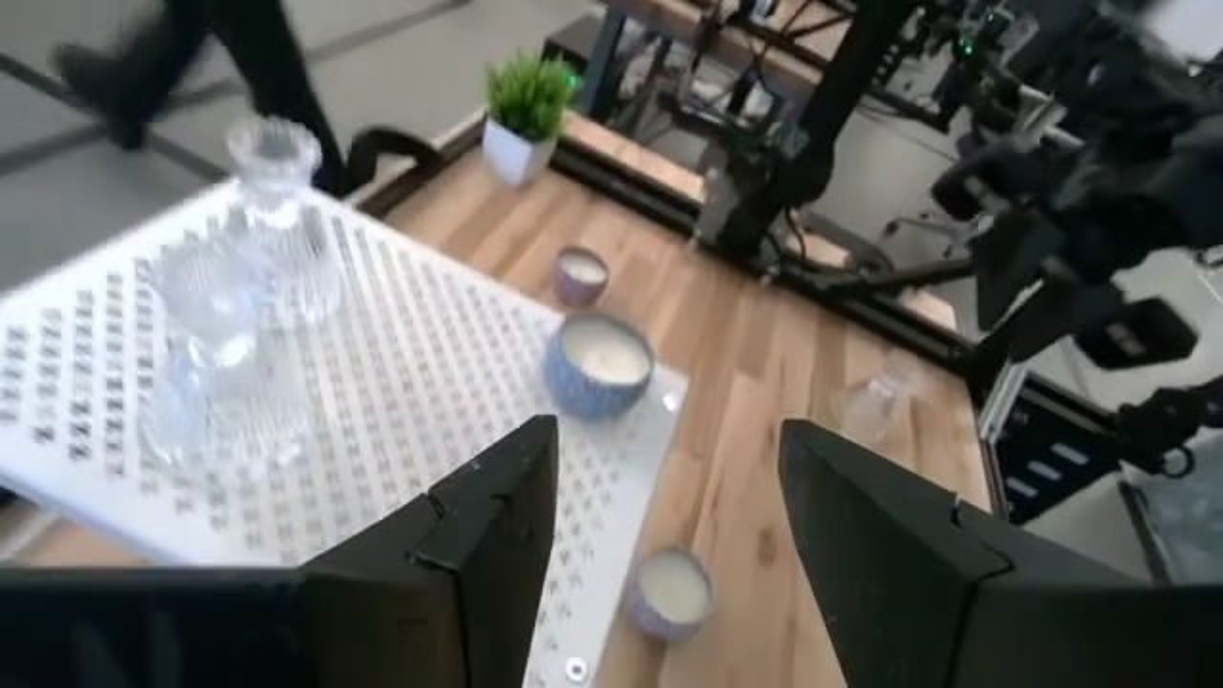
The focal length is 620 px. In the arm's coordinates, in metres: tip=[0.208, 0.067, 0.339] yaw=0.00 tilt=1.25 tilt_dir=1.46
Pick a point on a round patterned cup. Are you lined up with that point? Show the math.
Round patterned cup: at (673, 585)
Where the gripper would land if lowered straight down: below the picture
Offset right in the picture ≈ 0.134 m
Offset up in the picture ≈ 0.162 m
Picture right, in the arm's axes = (cos(yaw), sin(yaw)) = (cos(0.00), sin(0.00)) = (1.000, 0.000)
Picture up, in the arm's axes = (-sin(yaw), cos(yaw)) = (0.000, 1.000)
Move = offset right · picture right + offset up · picture up = 0.134 · (1.000, 0.000) + 0.162 · (0.000, 1.000) = (0.134, 0.162) m
Goal = tip + move = (0.208, 0.067) + (0.134, 0.162) = (0.342, 0.229) m
Distance to move = √(0.134² + 0.162²) = 0.210 m
Lined up (within 0.02 m)? 0.210 ≥ 0.02, so no
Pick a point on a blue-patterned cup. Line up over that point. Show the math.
Blue-patterned cup: at (600, 354)
Where the gripper would land if lowered straight down: below the picture
Offset right in the picture ≈ 0.027 m
Offset up in the picture ≈ 0.194 m
Picture right, in the arm's axes = (cos(yaw), sin(yaw)) = (cos(0.00), sin(0.00)) = (1.000, 0.000)
Picture up, in the arm's axes = (-sin(yaw), cos(yaw)) = (0.000, 1.000)
Move = offset right · picture right + offset up · picture up = 0.027 · (1.000, 0.000) + 0.194 · (0.000, 1.000) = (0.027, 0.194) m
Goal = tip + move = (0.208, 0.067) + (0.027, 0.194) = (0.235, 0.261) m
Distance to move = √(0.027² + 0.194²) = 0.196 m
Lined up to begin with (within 0.02 m)? 0.196 ≥ 0.02, so no
